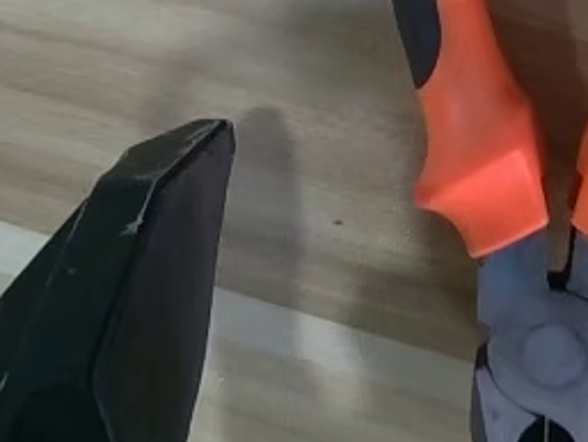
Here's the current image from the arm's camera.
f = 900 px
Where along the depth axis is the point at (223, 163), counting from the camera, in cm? Looks like 13 centimetres.
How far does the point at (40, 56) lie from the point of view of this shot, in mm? About 154 millimetres.
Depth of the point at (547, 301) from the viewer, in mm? The point at (547, 301) sits about 128 millimetres away.
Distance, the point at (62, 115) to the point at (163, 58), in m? Around 0.02 metres, point to point.
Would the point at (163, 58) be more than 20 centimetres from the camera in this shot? Nope.
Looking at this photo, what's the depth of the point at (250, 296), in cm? It's about 15 centimetres away.
